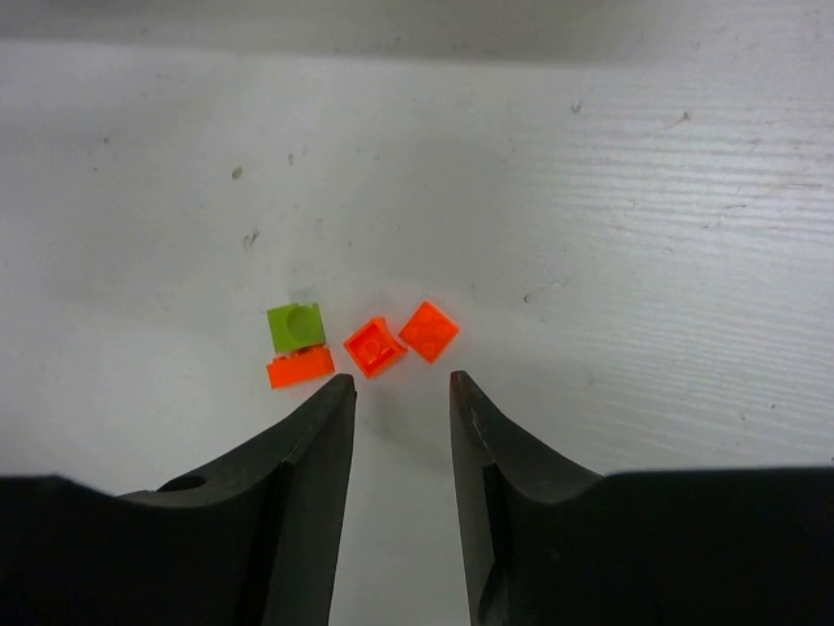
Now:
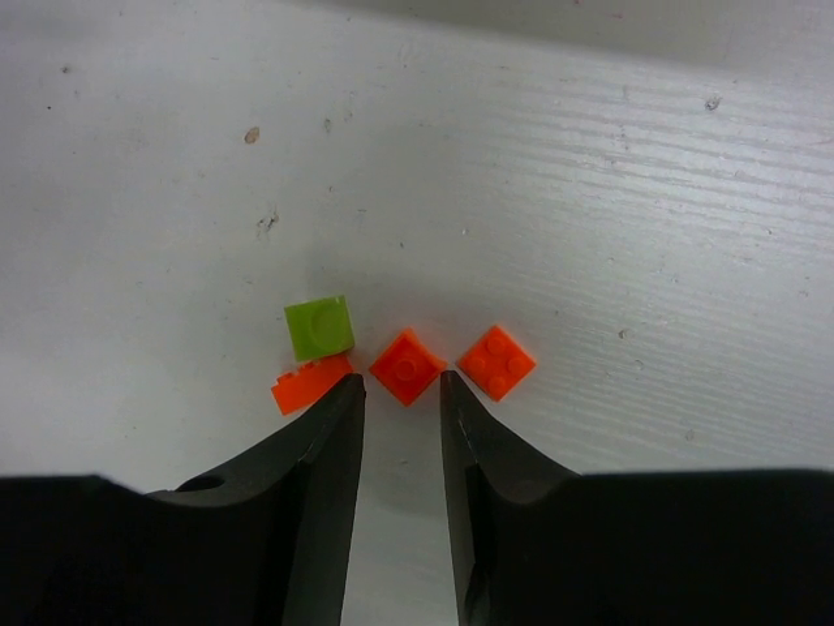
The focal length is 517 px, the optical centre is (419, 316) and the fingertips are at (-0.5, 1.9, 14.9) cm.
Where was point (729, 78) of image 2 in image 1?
[586, 86]
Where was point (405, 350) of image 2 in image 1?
[372, 333]
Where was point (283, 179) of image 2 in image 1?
[261, 203]
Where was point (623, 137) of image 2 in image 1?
[510, 142]
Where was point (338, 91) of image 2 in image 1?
[298, 131]
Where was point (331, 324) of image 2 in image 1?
[305, 324]
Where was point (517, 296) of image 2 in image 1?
[441, 276]
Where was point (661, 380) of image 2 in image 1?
[561, 334]
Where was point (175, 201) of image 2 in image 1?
[183, 228]
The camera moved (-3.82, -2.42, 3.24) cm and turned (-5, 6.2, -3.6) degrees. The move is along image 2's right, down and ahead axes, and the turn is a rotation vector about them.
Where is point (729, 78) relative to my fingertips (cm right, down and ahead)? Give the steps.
Same point in image 1: (586, 86)
Lens distortion: small
Without the rotation = (586, 86) rotated by (5, -6.2, 3.6) degrees = (547, 47)
Disparity in x = 547 - 729 = -182 px
Pixels from centre = 547 - 419 = 128 px
Depth = (focal length · move right - pixels from centre · move ahead) / disparity = (517 · (-3.82) - 128 · 3.24) / (-182) = (-1974.94 - 414.72) / (-182) = -2389.66 / (-182) = 13.1 cm
Right of the camera ≈ 8.0 cm
Down from the camera ≈ -6.1 cm
From the fingertips = (right, down, depth) - fingertips = (8.0, -6.1, 13.1) - (-0.5, 1.9, 14.9) = (8.5, -8.0, -1.8) cm
Between the fingers? no
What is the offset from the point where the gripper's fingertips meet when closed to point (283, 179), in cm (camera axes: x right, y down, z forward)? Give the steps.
Same point in image 1: (261, 203)
Lens distortion: small
Without the rotation = (261, 203) rotated by (5, -6.2, 3.6) degrees = (202, 137)
Disparity in x = 202 - 283 = -81 px
Pixels from centre = 202 - 419 = -217 px
Depth = (focal length · move right - pixels from centre · move ahead) / disparity = (517 · (-3.82) - (-217) · 3.24) / (-81) = (-1974.94 - (-703.08)) / (-81) = -1271.86 / (-81) = 15.7 cm
Right of the camera = (x - centre x) · depth / focal length = (283 - 419) · 15.7 / 517 = -4.1 cm
Down from the camera = (y - centre y) · depth / focal length = (179 - 316) · 15.7 / 517 = -4.2 cm
From the fingertips = (right, down, depth) - fingertips = (-4.1, -4.2, 15.7) - (-0.5, 1.9, 14.9) = (-3.6, -6.1, 0.8) cm
Between the fingers? no
